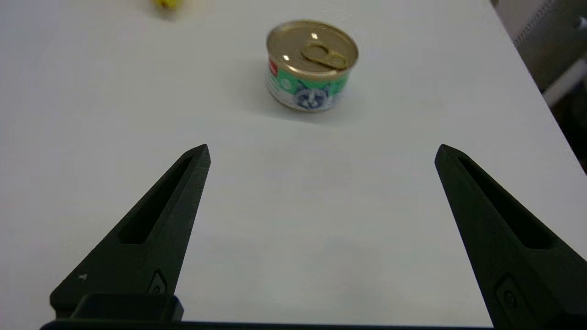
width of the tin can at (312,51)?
6.3 centimeters
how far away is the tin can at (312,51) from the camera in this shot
22.1 centimeters
